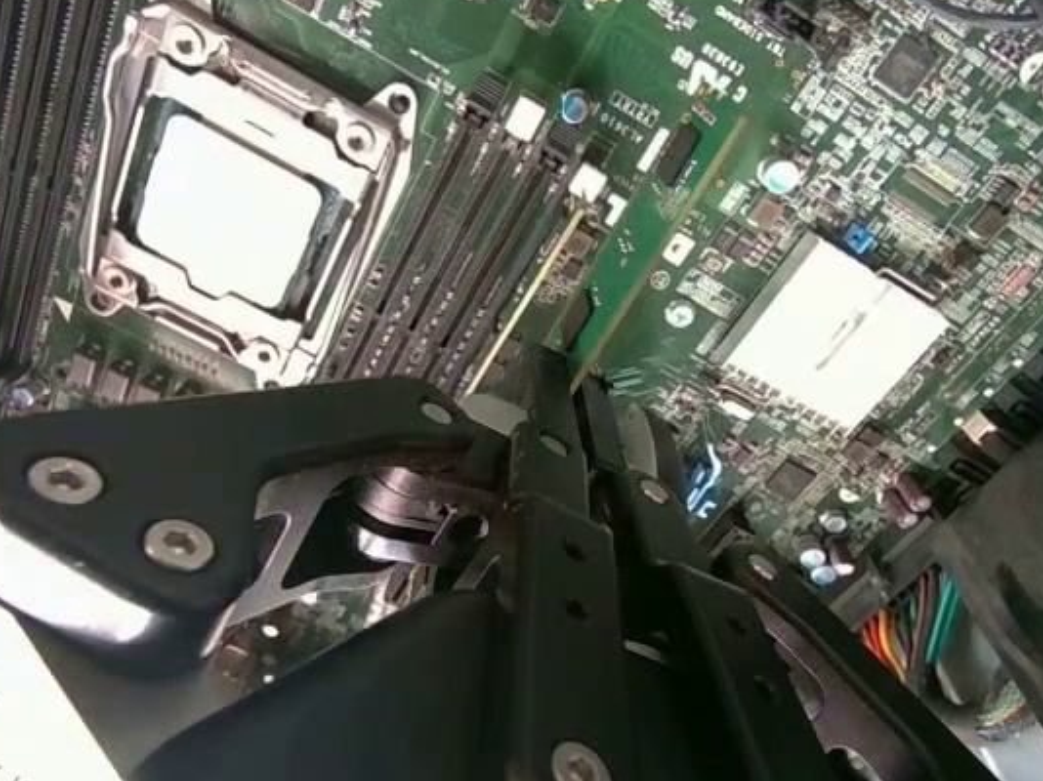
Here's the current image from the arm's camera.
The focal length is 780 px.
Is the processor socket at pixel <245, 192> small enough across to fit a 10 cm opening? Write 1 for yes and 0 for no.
1
